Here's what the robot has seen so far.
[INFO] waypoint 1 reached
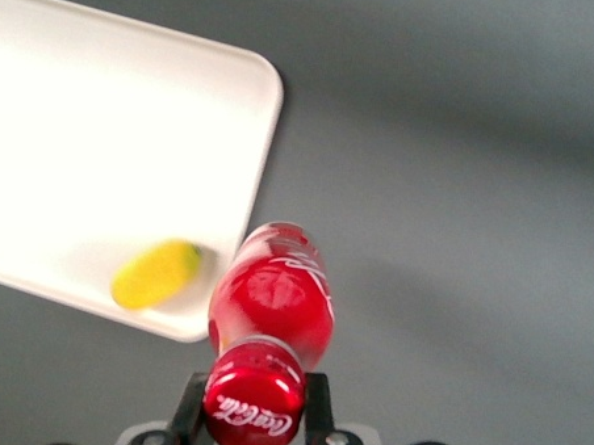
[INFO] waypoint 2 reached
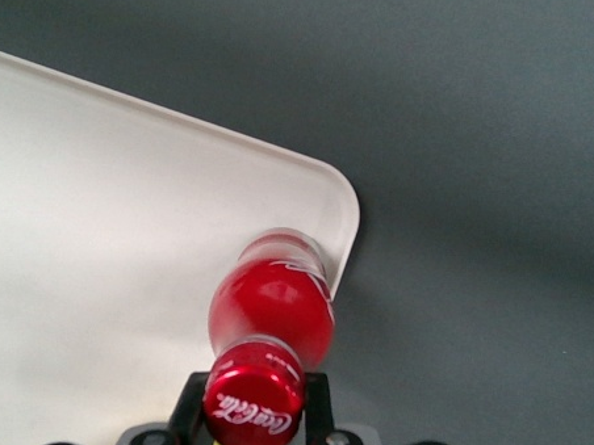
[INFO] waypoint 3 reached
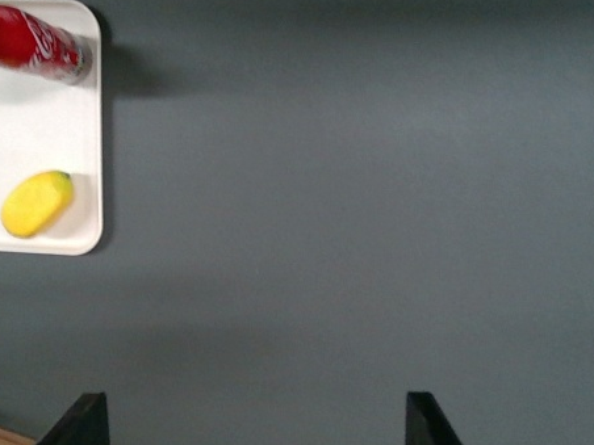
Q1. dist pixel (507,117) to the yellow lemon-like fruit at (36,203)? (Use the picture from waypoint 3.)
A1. 48.9 centimeters

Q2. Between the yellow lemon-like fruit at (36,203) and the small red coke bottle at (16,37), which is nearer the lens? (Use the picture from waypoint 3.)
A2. The small red coke bottle

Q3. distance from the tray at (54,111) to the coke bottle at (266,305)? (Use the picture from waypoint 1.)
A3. 37.6 centimeters

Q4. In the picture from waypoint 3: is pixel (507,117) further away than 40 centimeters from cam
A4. Yes

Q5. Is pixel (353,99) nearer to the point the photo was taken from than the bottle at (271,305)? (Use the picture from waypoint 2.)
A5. No

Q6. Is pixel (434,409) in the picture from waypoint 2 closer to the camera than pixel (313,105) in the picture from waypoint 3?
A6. Yes

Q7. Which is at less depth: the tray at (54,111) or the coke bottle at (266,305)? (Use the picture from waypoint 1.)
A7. The coke bottle

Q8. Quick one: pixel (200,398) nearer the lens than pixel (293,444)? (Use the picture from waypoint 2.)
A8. Yes

